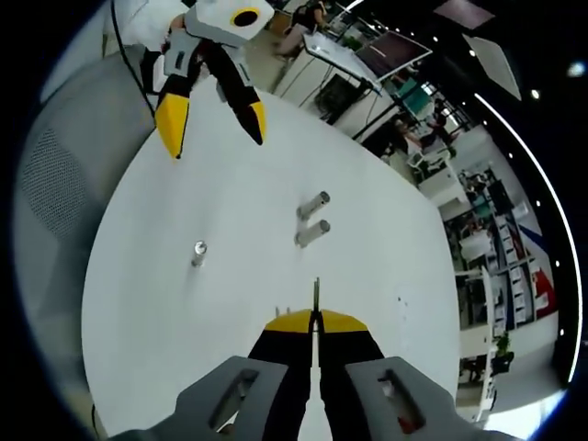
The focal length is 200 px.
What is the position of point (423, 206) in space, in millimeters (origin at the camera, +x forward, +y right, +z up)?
(738, 505, 77)

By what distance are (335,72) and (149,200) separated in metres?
2.062

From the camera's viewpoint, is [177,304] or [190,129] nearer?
[177,304]

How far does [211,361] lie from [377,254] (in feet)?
1.249

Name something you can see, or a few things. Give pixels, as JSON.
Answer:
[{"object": "cotter pin", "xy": [317, 292]}]

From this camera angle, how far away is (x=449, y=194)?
269.8cm

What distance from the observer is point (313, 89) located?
5.418 ft

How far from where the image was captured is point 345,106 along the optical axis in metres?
0.737

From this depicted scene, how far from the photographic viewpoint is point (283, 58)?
8.496ft

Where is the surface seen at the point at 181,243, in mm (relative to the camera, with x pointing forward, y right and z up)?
(209, -160, -25)

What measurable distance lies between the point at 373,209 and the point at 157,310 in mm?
488

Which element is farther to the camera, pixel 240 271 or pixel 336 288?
pixel 336 288

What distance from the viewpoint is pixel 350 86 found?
1.732 metres

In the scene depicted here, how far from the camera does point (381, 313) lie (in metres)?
0.355

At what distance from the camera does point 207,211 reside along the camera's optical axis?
245mm

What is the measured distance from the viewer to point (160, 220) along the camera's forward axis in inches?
7.93

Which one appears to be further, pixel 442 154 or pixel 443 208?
pixel 443 208

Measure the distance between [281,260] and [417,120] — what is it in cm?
181.0
